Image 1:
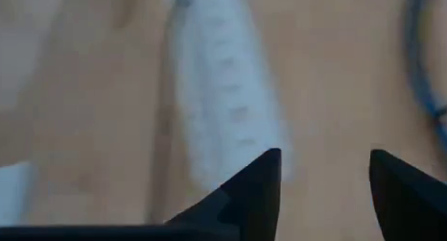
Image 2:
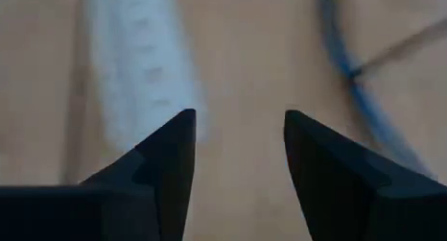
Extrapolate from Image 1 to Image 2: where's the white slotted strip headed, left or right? left
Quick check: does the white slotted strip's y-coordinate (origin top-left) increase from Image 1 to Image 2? no
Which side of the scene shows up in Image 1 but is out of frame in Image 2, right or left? left
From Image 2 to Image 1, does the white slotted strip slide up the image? no
